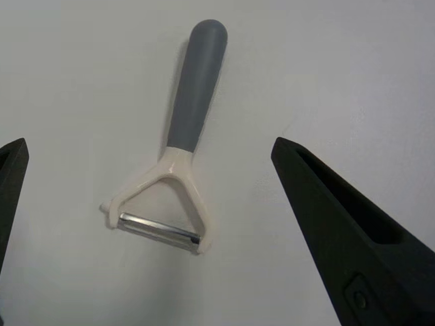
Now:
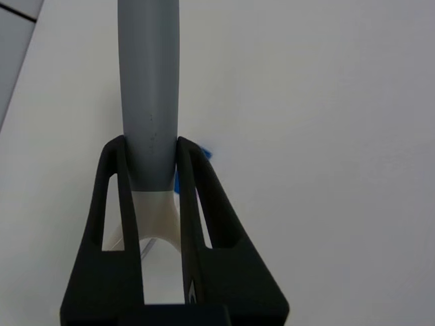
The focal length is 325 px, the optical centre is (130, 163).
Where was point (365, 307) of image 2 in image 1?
out of view
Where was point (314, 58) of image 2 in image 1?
[78, 189]
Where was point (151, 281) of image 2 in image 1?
out of view
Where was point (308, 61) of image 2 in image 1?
[74, 192]
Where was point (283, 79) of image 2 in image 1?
[55, 211]
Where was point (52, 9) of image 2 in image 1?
out of view
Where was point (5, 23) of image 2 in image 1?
out of view
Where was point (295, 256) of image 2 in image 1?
out of view
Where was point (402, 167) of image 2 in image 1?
[171, 285]
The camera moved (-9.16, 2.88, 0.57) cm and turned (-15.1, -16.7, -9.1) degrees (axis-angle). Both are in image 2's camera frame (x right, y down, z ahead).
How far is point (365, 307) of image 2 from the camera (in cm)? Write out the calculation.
In image 1: out of view, so can't triangulate
Estimated depth ~ 21.5 cm
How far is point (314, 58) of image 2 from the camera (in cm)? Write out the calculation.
In image 1: (78, 189)
Lens distortion: small
Without the rotation = (78, 189) rotated by (15.1, 16.7, 9.1) degrees = (177, 101)
Shift in x = 177 - 314 = -137 px
Pixels from centre = 177 - 130 = 47 px
Depth = (focal length * move right - pixels from centre * move ahead) / shift = (325 * (-9.16) - 47 * 0.57) / (-137) = (-2977 - 26.79) / (-137) = -3003.79 / (-137) = 21.9 cm
